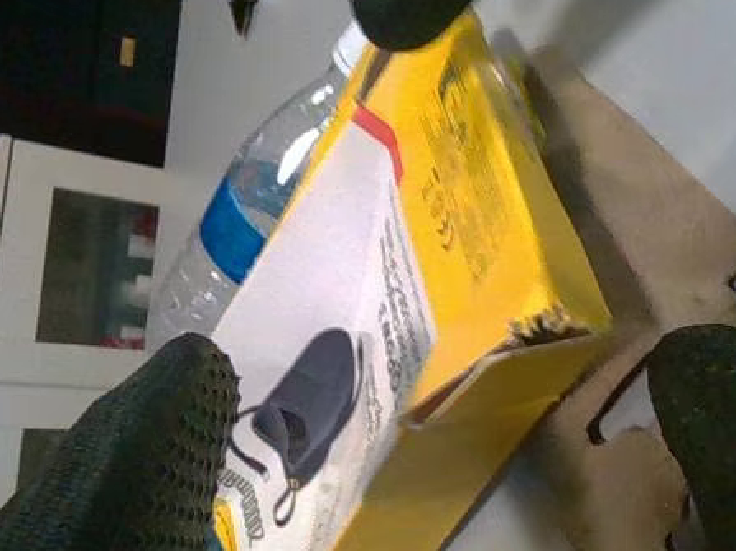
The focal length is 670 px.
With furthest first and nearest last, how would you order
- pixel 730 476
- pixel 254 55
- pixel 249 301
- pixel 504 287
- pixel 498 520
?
pixel 254 55 → pixel 249 301 → pixel 498 520 → pixel 504 287 → pixel 730 476

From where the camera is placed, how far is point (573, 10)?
143mm

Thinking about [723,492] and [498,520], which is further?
[498,520]

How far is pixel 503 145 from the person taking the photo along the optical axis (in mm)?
119

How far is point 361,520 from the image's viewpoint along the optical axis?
0.444 ft

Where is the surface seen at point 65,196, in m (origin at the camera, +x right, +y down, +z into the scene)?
(-0.440, -0.114, 0.985)

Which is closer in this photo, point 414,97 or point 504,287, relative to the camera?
point 504,287

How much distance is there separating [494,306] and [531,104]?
2.49 inches

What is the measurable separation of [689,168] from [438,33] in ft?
0.162

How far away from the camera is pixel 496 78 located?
135mm

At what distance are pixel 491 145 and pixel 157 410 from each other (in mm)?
76

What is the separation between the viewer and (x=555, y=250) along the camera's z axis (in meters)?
0.105

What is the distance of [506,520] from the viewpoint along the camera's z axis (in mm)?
140

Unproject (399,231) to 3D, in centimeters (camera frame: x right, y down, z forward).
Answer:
(0.7, -1.0, 15.7)

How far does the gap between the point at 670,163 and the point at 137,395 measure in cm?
9.3

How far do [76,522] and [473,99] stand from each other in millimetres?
103

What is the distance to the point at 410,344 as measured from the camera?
0.469 feet

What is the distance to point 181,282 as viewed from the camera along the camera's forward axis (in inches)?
10.27

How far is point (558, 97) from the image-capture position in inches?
5.63

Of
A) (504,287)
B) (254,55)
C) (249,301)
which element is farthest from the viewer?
(254,55)

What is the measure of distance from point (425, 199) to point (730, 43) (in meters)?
0.063

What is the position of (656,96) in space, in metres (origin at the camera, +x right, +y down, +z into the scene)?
(0.052, -0.032, 0.118)

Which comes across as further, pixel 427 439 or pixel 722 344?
pixel 427 439
